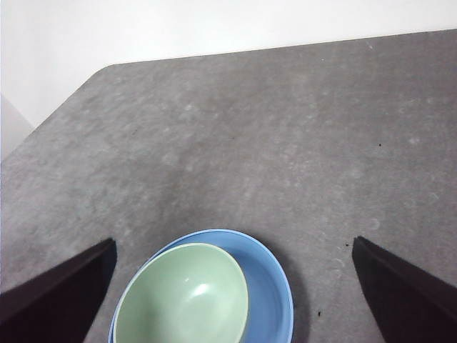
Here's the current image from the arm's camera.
[request] relative position of the bowl at x=182, y=296 wrt fingertips in gripper coords
Give it in centimetres. Round it.
[reply] Left: 6 centimeters, down: 19 centimeters, forward: 18 centimeters.
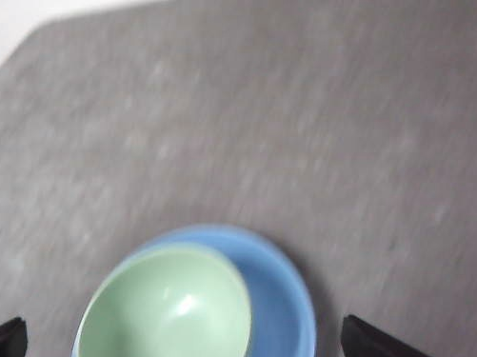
[request] relative position of the bowl at x=164, y=334 wrt fingertips in gripper coords
Give it in centimetres. Round it.
[reply] Left: 2 centimeters, down: 14 centimeters, forward: 20 centimeters.
